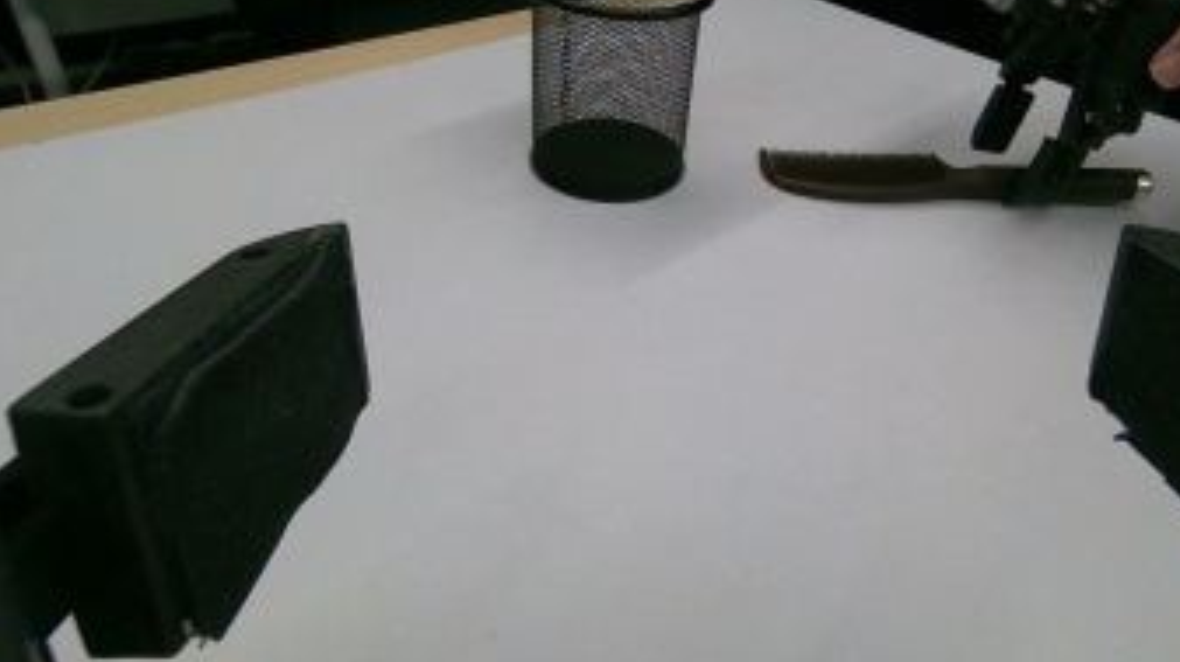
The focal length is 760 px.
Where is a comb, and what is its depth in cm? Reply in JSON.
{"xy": [856, 176], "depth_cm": 41.2}
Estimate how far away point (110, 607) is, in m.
0.06
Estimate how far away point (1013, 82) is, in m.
0.43
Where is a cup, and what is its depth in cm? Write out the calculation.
Position in the image: (625, 50)
Opposite edges: (533, 78), (691, 78)
Size in pixels = 691 − 533 = 158 px
Real size ≈ 7.5 cm
Depth = focal length × real size / size in pixels = 760 × 7.5 / 158 = 36.1 cm
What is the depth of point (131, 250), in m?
0.31
